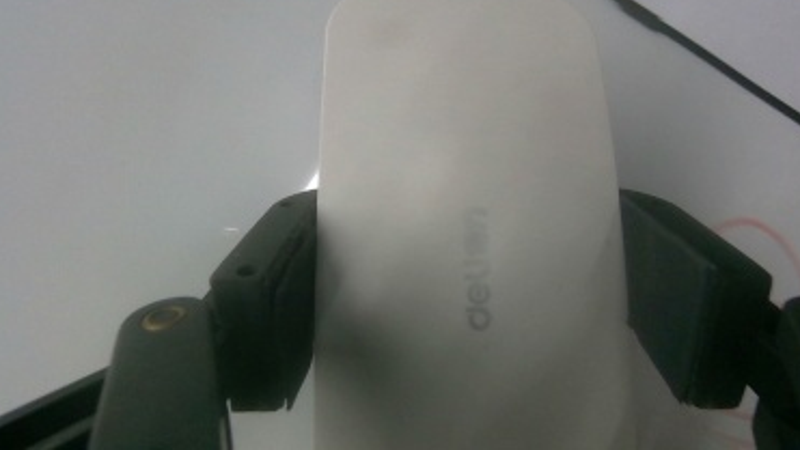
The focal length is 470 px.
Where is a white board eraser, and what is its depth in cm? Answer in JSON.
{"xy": [471, 336], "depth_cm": 8.6}
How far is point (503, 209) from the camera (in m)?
0.09
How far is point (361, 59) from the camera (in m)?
0.10
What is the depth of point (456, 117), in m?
0.10
